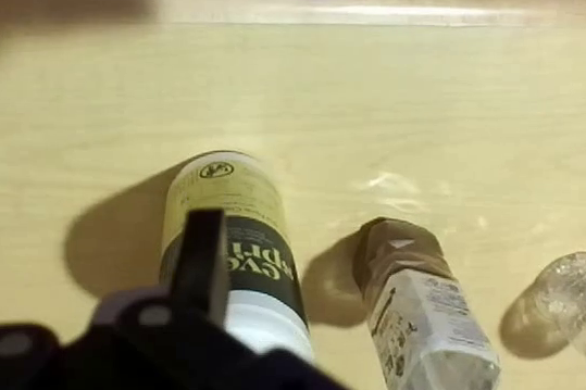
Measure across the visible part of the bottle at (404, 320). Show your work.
True size ≈ 6.7 cm
Endpoints: (369, 332), (466, 301)
Size in the image = sqrt((466 - 369)^2 + (332 - 301)^2) = 102 px
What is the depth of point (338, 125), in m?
0.58
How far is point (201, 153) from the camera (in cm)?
58.0
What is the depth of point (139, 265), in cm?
61.2
